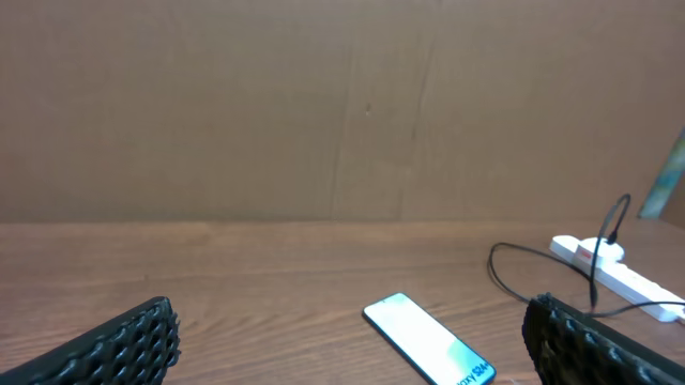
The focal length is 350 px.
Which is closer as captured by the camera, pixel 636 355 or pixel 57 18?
pixel 636 355

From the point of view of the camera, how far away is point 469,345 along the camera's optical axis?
42.7 cm

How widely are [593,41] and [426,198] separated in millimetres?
436

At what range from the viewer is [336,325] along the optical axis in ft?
1.43

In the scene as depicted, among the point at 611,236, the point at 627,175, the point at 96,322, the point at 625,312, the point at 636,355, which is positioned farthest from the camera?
the point at 627,175

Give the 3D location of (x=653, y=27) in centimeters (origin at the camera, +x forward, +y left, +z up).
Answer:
(67.5, -60.7, 32.5)

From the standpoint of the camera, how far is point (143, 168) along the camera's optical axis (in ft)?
1.94

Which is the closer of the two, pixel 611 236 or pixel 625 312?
pixel 625 312

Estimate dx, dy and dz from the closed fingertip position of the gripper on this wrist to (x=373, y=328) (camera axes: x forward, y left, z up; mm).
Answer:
(341, -39, -137)

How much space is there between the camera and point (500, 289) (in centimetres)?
54.3

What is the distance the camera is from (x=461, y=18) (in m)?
0.59

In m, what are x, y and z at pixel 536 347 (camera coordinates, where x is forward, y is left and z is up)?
(0.090, -0.051, -0.040)

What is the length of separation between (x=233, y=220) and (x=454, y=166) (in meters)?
0.45

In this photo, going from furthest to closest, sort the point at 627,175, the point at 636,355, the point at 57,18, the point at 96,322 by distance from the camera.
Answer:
the point at 627,175, the point at 57,18, the point at 96,322, the point at 636,355

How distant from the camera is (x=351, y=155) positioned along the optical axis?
2.149ft

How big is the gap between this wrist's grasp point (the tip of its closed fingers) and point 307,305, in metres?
0.39

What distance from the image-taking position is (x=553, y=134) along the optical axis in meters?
0.73

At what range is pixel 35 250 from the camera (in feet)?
1.65

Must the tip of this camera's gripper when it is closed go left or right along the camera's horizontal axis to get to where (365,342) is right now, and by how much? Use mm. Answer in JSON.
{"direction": "right", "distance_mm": 28}

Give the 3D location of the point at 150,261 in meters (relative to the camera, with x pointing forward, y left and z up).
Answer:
(0.509, 0.284, -0.101)

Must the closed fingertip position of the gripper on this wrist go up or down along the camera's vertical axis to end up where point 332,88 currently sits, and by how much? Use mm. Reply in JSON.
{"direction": "up", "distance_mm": 214}

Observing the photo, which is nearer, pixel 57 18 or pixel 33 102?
pixel 57 18

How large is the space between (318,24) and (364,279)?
409 mm

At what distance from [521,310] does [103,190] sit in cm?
70.1

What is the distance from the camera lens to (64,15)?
1.596ft

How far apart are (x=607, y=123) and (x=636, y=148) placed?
0.12 meters

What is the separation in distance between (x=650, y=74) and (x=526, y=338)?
2.962ft
